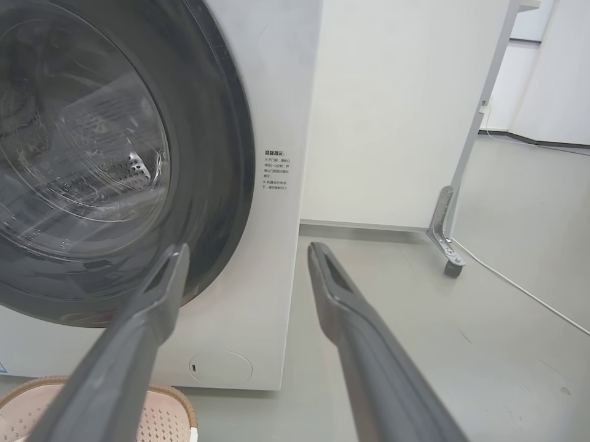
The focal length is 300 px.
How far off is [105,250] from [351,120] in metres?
0.76

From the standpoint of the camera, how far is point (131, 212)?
400 millimetres

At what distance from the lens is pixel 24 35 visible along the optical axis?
29.7 centimetres

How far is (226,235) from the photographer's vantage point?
0.37 metres

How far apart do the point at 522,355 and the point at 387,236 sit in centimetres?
56.0

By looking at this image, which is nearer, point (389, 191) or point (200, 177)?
point (200, 177)

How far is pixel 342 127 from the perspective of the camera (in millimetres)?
937

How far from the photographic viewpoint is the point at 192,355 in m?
0.50

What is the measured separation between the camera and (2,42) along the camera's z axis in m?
0.30

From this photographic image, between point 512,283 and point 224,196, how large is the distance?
1015mm

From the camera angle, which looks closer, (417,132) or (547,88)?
(417,132)

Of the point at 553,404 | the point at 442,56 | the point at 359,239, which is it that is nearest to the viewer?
the point at 553,404

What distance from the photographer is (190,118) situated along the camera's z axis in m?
0.32

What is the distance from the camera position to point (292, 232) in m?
0.41

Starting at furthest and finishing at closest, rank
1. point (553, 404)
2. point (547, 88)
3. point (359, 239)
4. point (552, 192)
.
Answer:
point (547, 88)
point (552, 192)
point (359, 239)
point (553, 404)

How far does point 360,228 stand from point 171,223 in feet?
2.70

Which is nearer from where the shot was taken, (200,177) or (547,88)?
(200,177)

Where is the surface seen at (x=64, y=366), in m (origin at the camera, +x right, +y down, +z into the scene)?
(-0.423, 0.266, 0.485)

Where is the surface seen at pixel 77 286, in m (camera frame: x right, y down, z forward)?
(-0.305, 0.091, 0.383)

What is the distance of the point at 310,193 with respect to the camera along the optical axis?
3.359 ft

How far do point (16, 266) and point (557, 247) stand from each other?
1660 mm

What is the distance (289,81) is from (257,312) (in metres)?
0.33

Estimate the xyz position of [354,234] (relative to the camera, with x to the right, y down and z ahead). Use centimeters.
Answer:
(21.7, 5.0, 115.8)
